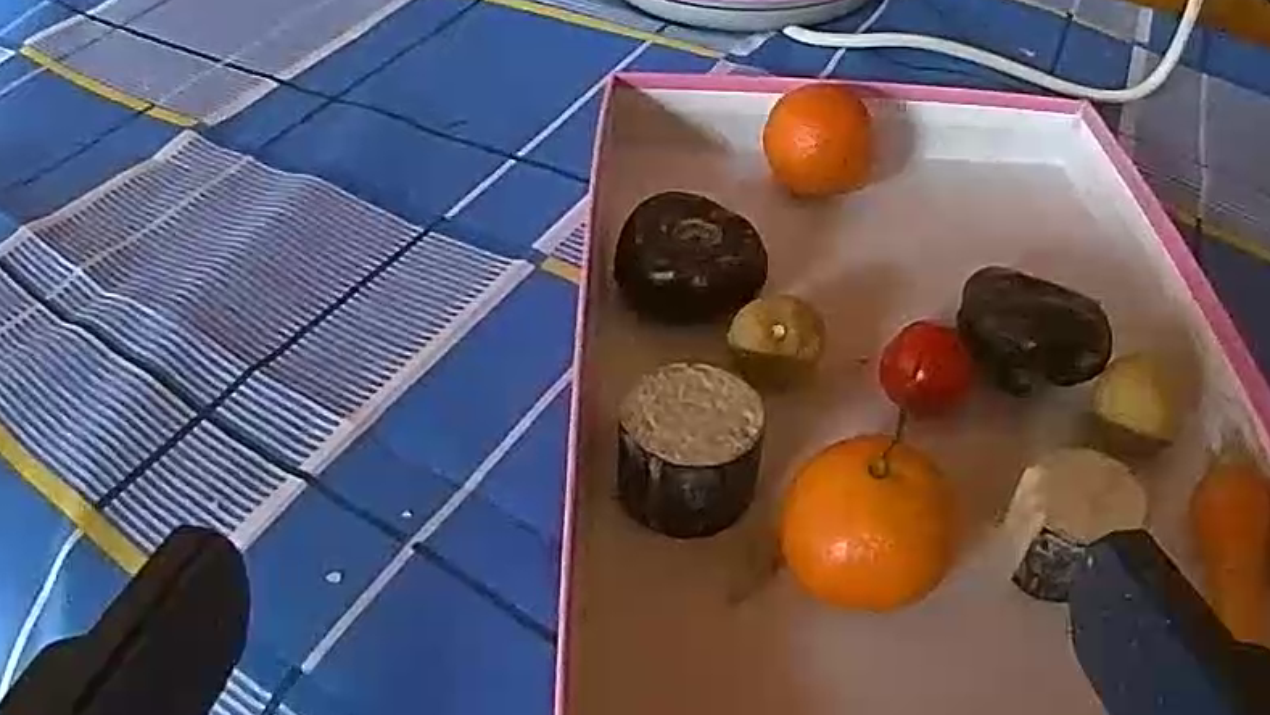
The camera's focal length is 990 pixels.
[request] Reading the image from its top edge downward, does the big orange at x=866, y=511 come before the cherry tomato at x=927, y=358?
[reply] no
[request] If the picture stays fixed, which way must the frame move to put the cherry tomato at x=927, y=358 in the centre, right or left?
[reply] right
